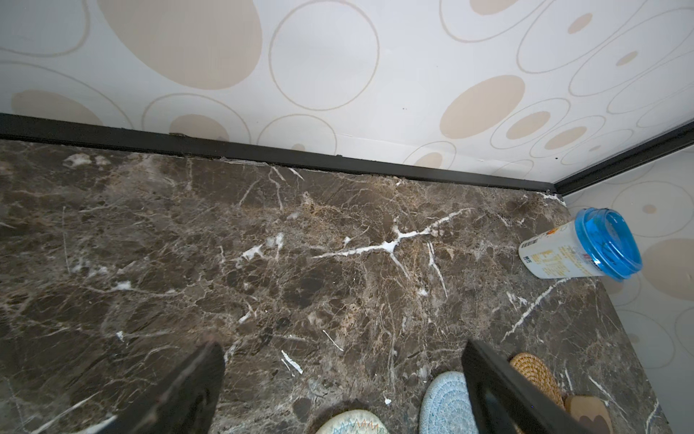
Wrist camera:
To reach the whitish woven coaster seen at (x=360, y=418), how far do I go left or right, up or down, forward or back?
=> Move 1.5 cm to the right, 16.0 cm down and 5.5 cm forward.
So is the blue lid seen at (x=603, y=232) left of the fingers, or right of them?
=> It's right for the blue lid seen at (x=603, y=232).
I need to line up with the blue-grey woven coaster seen at (x=446, y=416). How far sideways?
=> 10.6 cm to the right to line up with the blue-grey woven coaster seen at (x=446, y=416).
How far forward of the tool tip is the blue lid seen at (x=603, y=232), along the tool axis?
=> 20.9 cm or so.
Which vertical way does the arm shift, in its camera's picture, to aim straight at the blue-grey woven coaster seen at (x=446, y=416)?
=> Needs to go down.
What's the remaining forward stroke to the blue-grey woven coaster seen at (x=446, y=416)?
=> Close to 7.4 cm.
